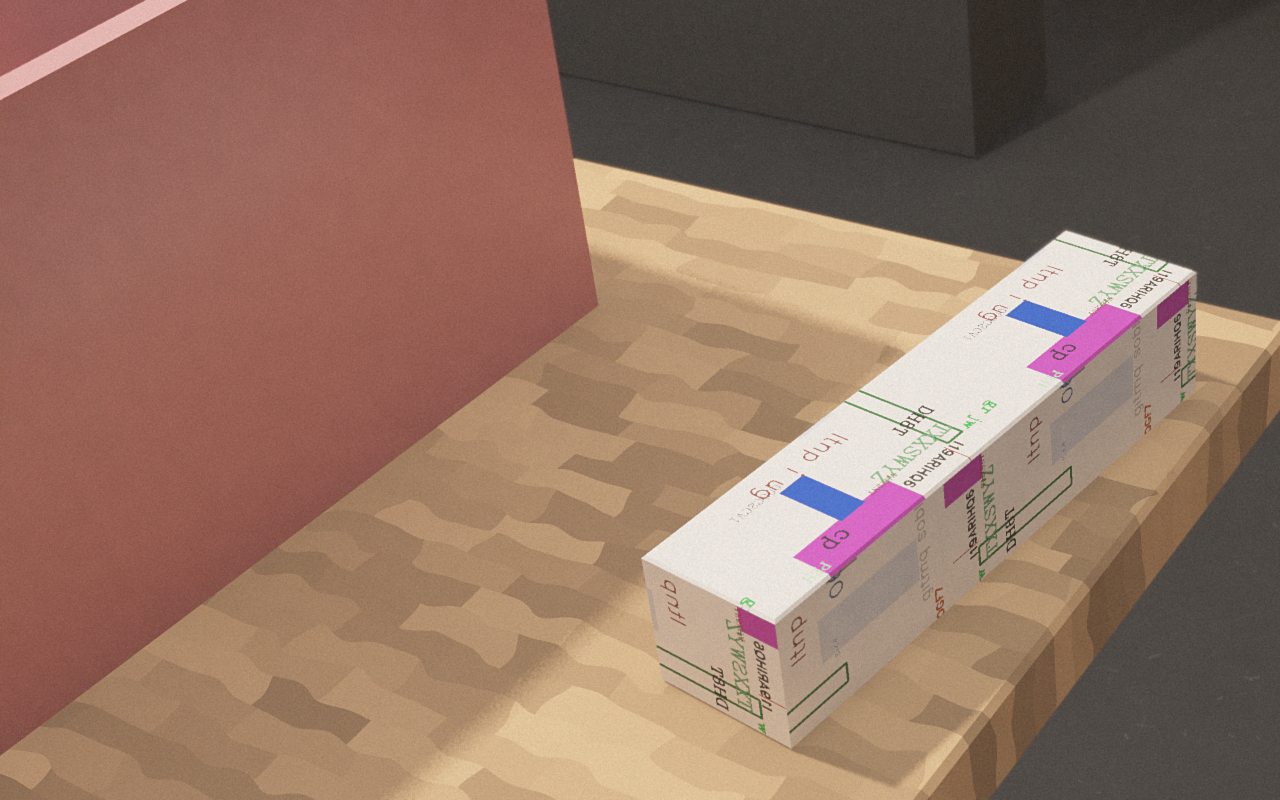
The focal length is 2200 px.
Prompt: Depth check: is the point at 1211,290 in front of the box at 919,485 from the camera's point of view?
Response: No

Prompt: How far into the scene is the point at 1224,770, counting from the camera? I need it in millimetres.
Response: Around 1464 millimetres.

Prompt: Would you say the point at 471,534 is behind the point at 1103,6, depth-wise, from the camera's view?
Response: No

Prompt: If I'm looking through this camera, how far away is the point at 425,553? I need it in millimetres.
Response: I'd estimate 648 millimetres.

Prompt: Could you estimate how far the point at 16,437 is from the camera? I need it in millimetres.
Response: It's 573 millimetres away.

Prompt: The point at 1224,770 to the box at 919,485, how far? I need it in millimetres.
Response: Straight line: 973 millimetres.

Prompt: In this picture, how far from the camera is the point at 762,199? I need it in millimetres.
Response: 2173 millimetres or so.

